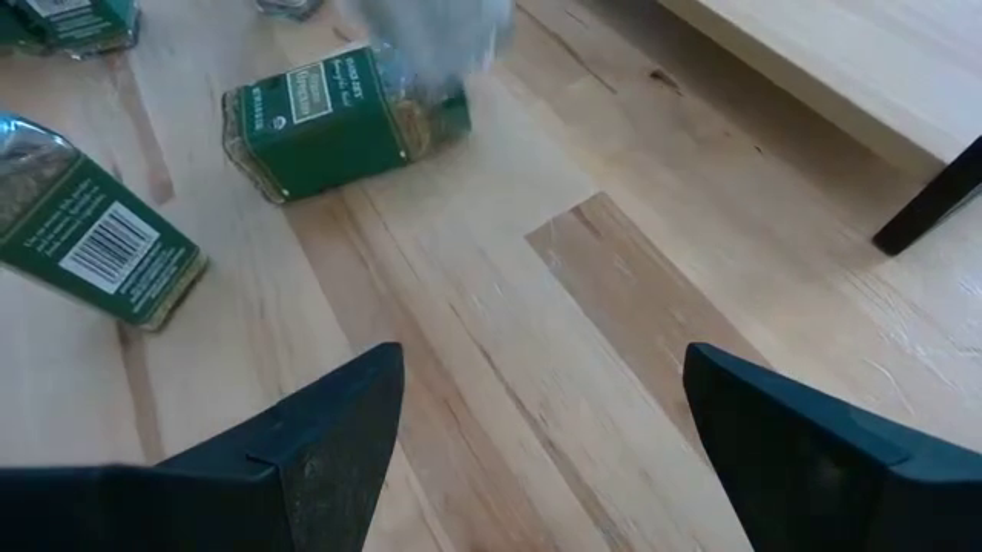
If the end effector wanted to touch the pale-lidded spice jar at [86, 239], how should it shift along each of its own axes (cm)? left 15.9 cm, up 0.7 cm, forward 7.3 cm
